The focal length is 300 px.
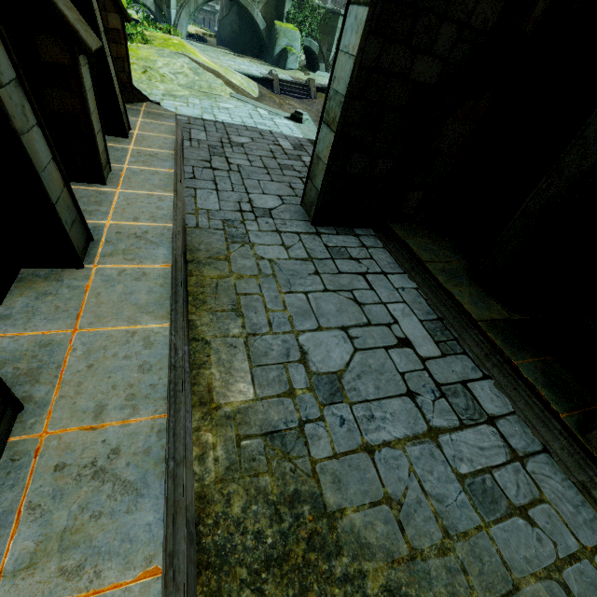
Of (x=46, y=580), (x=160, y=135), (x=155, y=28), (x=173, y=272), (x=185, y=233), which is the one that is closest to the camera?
(x=46, y=580)

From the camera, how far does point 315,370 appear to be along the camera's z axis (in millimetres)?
3855

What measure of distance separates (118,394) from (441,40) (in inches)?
267

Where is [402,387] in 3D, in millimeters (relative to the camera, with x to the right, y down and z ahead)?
(1380, 1182, 3961)

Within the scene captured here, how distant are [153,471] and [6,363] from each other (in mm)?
1797

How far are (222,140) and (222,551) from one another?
10.2 meters

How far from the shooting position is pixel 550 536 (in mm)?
3000

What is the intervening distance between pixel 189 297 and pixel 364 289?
2.94 metres

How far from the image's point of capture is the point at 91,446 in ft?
8.12

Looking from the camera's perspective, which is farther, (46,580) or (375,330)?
(375,330)

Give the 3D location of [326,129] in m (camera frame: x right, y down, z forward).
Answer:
(0.54, -3.33, 5.88)

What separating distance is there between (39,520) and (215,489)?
1.23 m

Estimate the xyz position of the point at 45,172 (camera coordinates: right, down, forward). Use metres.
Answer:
(-2.78, -1.39, 3.27)

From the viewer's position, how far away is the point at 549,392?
405 cm

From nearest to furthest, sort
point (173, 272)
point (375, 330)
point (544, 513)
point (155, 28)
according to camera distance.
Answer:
1. point (544, 513)
2. point (173, 272)
3. point (375, 330)
4. point (155, 28)

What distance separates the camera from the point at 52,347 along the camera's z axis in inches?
119

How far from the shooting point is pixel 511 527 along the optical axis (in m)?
2.99

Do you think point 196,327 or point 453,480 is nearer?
point 453,480

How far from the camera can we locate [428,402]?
3.88 m

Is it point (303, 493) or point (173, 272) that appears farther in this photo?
point (173, 272)

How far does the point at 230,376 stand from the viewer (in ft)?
11.6

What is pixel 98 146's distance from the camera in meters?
5.06

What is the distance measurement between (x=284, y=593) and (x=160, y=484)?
1263mm
